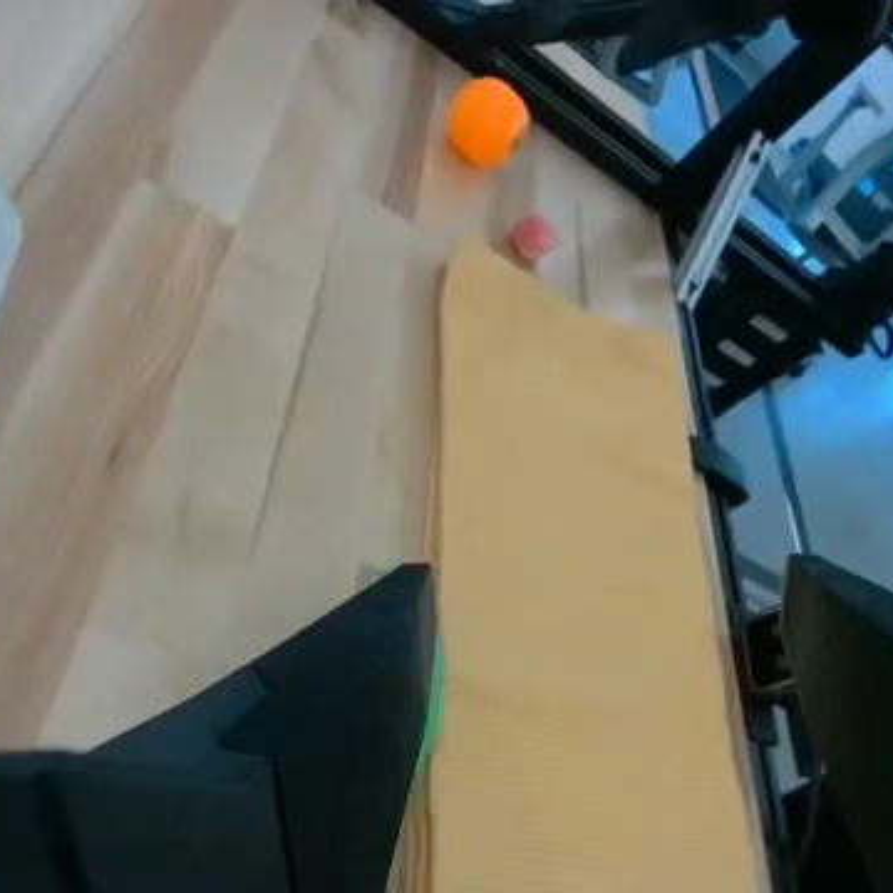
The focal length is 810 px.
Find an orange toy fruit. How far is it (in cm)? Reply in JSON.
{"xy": [487, 125], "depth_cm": 52.3}
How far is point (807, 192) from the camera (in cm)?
296.7
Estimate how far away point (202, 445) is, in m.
0.30
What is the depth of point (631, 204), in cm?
68.7
